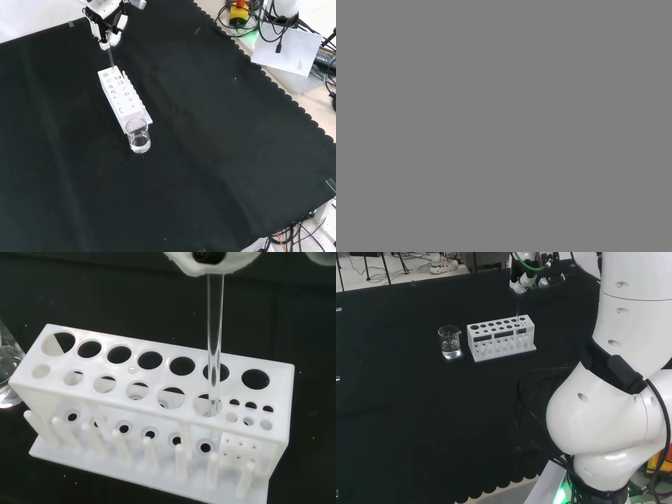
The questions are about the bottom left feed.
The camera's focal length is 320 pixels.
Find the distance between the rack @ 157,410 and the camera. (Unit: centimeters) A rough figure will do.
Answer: 24 cm
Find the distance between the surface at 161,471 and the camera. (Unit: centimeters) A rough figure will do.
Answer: 30 cm
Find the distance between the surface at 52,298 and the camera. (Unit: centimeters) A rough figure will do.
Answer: 47 cm
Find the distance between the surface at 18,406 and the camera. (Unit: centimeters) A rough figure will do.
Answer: 36 cm
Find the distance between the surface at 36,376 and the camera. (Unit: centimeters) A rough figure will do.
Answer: 28 cm
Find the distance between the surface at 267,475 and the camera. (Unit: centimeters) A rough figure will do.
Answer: 28 cm
